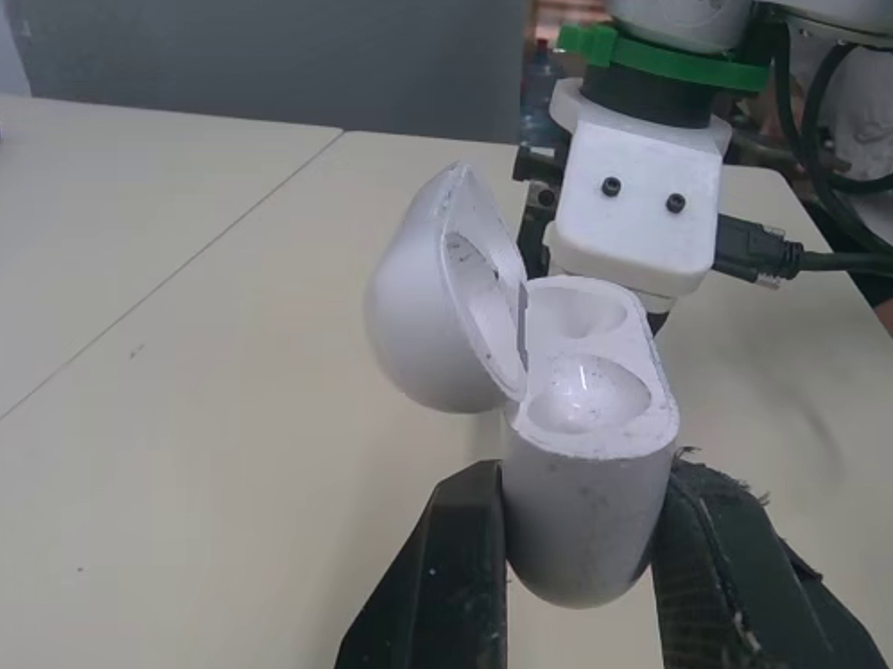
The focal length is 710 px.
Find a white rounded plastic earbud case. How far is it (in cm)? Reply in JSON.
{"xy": [470, 336], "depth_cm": 7.8}
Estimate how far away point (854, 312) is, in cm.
41.0
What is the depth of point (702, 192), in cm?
20.0
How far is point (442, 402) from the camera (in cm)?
8.4
